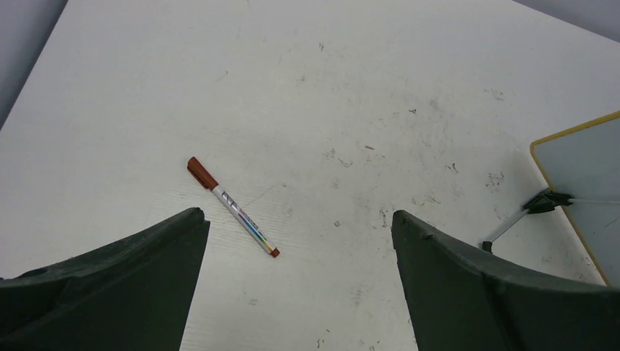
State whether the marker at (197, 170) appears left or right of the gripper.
left
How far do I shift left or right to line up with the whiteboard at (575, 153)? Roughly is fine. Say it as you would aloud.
right by thirty-two centimetres
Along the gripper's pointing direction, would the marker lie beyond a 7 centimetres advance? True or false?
true
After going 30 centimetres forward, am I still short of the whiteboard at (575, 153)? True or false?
false
